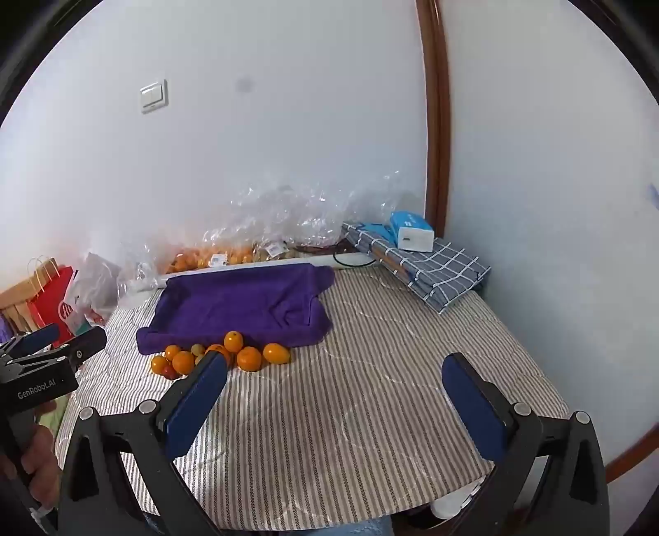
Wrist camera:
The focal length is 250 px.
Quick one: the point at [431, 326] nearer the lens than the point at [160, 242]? Yes.
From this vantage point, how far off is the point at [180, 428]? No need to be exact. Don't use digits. Six centimetres.
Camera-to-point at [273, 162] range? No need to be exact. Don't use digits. Sixty-two centimetres.
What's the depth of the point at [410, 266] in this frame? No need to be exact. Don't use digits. Forty-eight centimetres.
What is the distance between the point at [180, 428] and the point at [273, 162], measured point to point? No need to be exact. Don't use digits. Sixty-eight centimetres.
